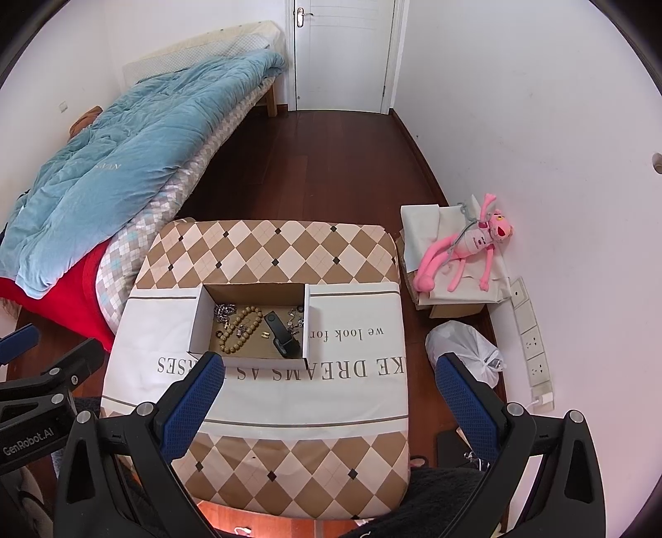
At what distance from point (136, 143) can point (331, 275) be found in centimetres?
68.5

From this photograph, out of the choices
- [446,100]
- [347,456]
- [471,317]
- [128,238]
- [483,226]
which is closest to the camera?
[347,456]

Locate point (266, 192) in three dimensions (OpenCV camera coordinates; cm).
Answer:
(-34.0, -48.4, 129.8)

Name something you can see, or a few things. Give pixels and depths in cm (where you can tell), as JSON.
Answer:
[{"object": "silver chain", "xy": [224, 311]}, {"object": "open cardboard box", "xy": [199, 319], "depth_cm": 36.7}, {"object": "black watch", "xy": [281, 333], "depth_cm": 36.9}, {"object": "pink plush toy", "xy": [468, 244], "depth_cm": 78.8}, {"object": "power strip", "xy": [534, 344], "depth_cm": 57.6}, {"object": "plastic bag", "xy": [464, 348], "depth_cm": 71.6}]

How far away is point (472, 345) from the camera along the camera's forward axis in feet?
2.313

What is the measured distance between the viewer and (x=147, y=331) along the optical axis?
404mm

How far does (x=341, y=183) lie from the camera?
53.33 inches

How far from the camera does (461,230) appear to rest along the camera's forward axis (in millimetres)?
889

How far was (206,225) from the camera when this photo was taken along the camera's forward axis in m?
0.550

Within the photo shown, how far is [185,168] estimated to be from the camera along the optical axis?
690mm

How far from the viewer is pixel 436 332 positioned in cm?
81.9

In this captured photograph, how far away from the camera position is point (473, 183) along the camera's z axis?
2.983ft

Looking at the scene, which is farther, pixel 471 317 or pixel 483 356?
pixel 471 317

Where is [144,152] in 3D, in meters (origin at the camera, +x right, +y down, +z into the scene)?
(-0.516, -0.360, 0.505)

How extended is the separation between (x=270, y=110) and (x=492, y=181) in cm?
193.8

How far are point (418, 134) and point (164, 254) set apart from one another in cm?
167.3

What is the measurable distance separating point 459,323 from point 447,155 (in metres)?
0.872
